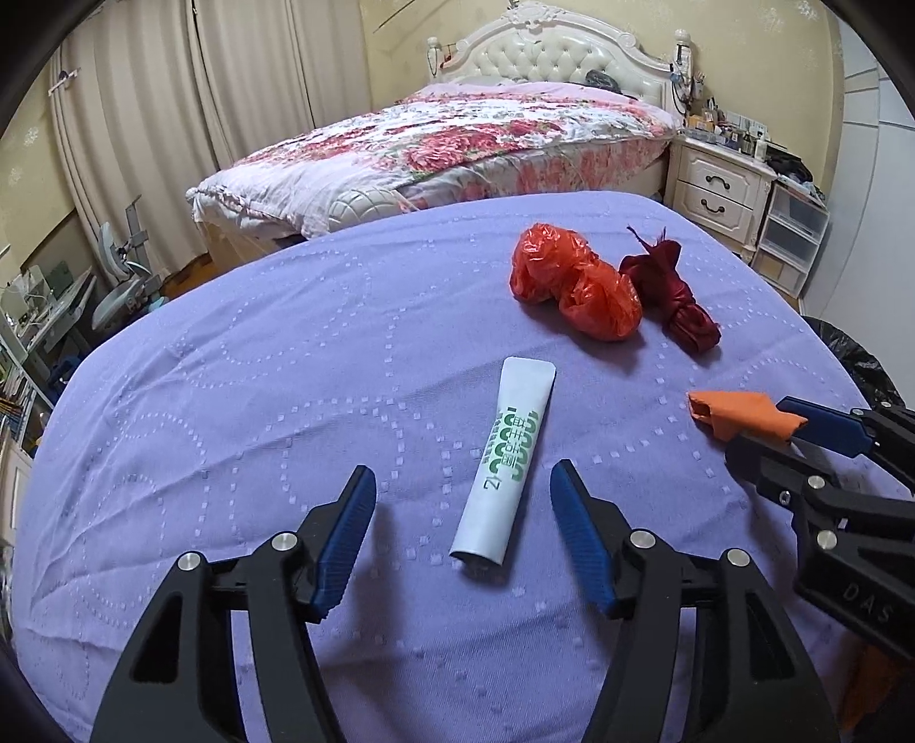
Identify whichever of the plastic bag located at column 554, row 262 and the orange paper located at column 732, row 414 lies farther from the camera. My answer is the plastic bag.
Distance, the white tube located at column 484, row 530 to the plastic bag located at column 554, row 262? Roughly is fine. Estimated: 5 in.
